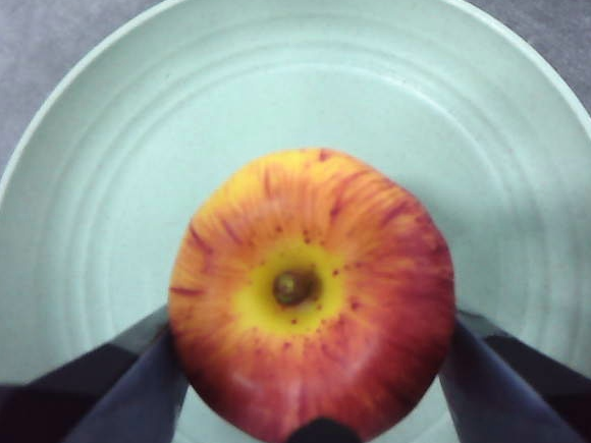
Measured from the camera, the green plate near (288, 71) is 0.18 meters away.
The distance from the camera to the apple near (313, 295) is 0.09 meters.
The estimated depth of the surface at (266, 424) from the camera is 0.09 meters.
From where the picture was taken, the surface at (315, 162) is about 0.10 meters away.
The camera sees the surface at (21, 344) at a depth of 0.16 meters.
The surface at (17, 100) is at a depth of 0.20 meters.
